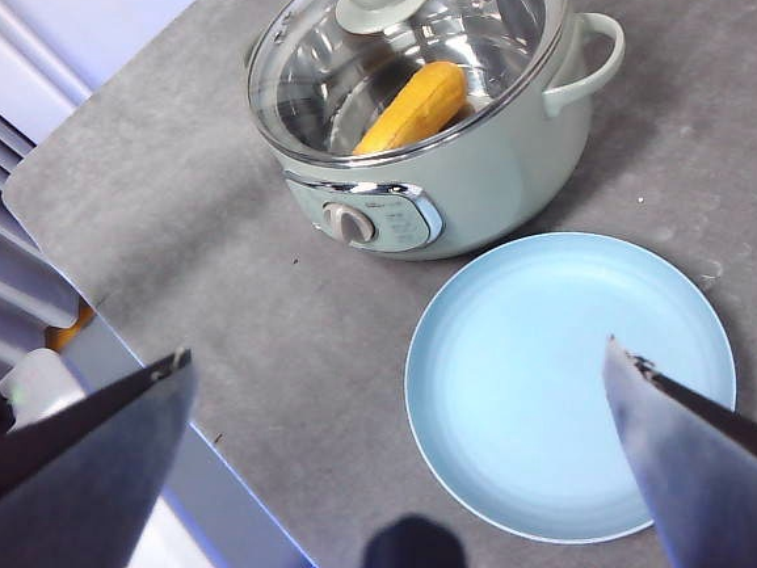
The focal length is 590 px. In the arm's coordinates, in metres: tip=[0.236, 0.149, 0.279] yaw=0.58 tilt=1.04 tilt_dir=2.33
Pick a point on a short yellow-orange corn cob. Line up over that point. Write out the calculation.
Short yellow-orange corn cob: at (415, 108)
Where the gripper would land: (536, 566)
Error right in the image ~ -0.042 m
Error up in the image ~ 0.300 m
Image right, in the arm's axes = (cos(yaw), sin(yaw)) = (cos(0.58), sin(0.58)) = (0.836, 0.548)
Image up, in the arm's axes = (-sin(yaw), cos(yaw)) = (-0.548, 0.836)
Move = error right * image right + error up * image up = -0.042 * (0.836, 0.548) + 0.300 * (-0.548, 0.836) = (-0.200, 0.228) m
Target = tip + move = (0.236, 0.149) + (-0.200, 0.228) = (0.036, 0.377) m
Distance to move = sqrt((-0.200)**2 + 0.228**2) = 0.303 m
Lined up to begin with (within 0.02 m)? 0.303 >= 0.02, so no
